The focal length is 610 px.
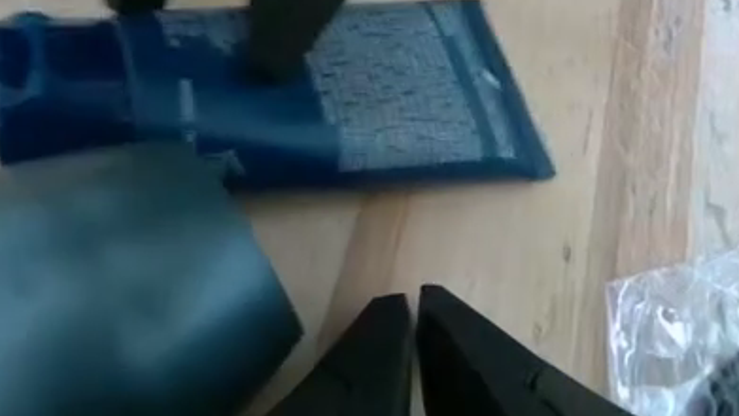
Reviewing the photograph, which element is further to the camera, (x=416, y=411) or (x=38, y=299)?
(x=416, y=411)

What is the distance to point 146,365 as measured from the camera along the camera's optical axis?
67mm

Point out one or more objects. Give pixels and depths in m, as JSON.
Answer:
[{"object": "dark blue tube", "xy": [363, 101], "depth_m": 0.117}, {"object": "grey bottle", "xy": [23, 309], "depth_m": 0.063}]

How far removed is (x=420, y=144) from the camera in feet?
0.39

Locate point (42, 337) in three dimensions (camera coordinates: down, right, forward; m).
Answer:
(0.014, -0.034, 0.063)

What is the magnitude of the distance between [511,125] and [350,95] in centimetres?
3.5

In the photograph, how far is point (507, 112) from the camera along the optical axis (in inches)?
5.05

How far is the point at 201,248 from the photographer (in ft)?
0.24

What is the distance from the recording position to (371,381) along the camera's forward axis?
0.233ft

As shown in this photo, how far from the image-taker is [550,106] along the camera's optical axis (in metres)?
0.14

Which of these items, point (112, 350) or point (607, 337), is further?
point (607, 337)

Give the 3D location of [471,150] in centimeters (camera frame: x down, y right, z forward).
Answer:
(-1.1, 2.0, 12.1)

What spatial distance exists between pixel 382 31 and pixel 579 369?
0.252 ft

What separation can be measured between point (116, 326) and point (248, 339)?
0.02 meters

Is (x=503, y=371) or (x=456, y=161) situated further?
(x=456, y=161)

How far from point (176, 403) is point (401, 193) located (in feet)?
0.21

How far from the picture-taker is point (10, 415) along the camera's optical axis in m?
0.06

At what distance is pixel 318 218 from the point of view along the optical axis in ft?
0.38
